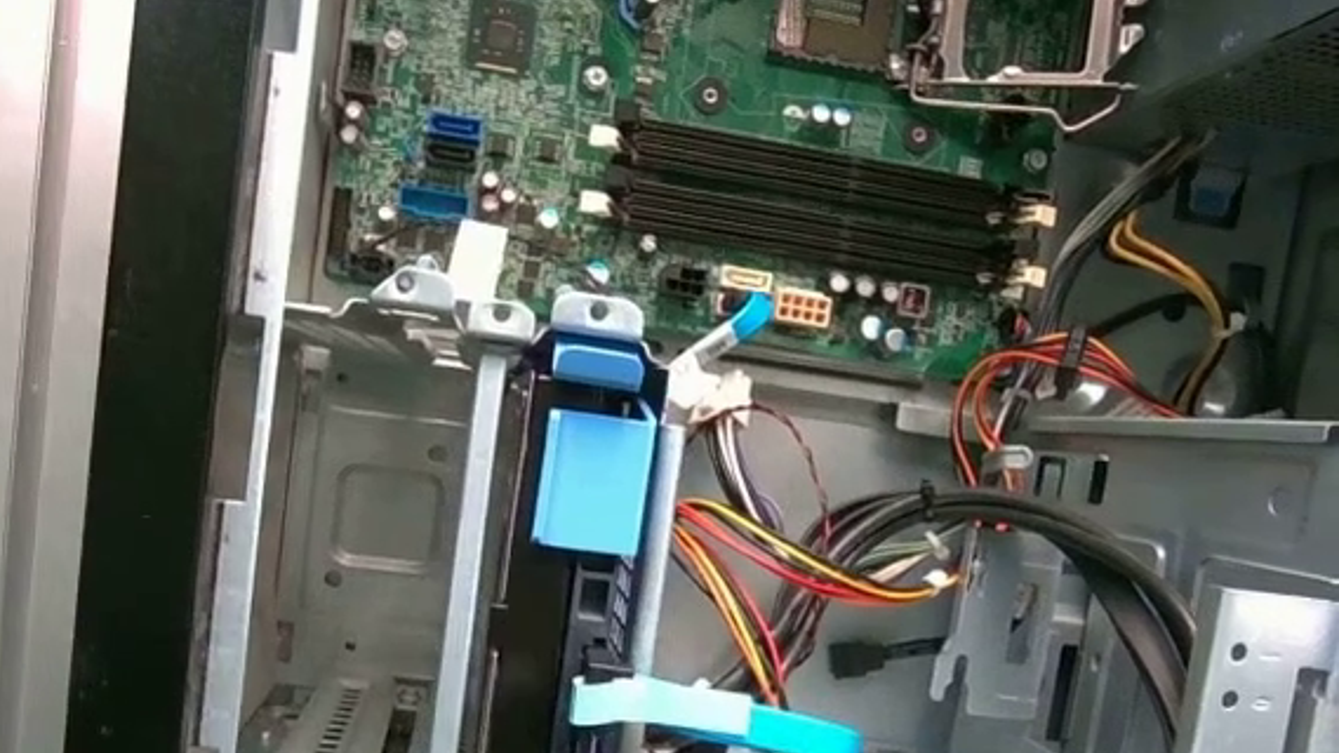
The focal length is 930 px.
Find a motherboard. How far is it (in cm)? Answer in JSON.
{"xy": [650, 92], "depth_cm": 30.9}
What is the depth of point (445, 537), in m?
0.331
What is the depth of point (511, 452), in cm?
18.6
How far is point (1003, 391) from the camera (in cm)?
32.6
